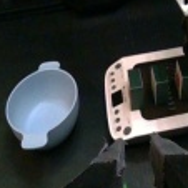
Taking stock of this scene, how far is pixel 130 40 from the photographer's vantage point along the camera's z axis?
1.881 feet

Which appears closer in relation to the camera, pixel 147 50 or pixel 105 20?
pixel 147 50

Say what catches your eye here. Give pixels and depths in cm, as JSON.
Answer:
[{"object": "tray", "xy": [163, 92], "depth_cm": 40.5}]

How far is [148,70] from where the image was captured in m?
0.447

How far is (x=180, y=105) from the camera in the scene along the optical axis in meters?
0.404

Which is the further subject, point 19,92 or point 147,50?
point 147,50

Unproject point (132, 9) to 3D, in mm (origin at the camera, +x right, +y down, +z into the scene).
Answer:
(94, -155, 642)

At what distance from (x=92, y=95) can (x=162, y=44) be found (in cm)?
17.4

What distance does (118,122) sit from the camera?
0.431 m

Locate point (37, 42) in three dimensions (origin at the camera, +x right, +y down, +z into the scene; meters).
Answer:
(-0.129, -0.089, 0.632)

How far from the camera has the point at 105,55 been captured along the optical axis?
561mm

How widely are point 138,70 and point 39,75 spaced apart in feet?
0.568

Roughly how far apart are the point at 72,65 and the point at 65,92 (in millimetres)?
102

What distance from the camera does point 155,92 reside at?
1.337 feet

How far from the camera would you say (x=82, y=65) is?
555 millimetres

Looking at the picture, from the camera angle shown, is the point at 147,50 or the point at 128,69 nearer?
the point at 128,69

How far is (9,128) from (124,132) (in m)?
0.212

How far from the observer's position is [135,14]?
2.059ft
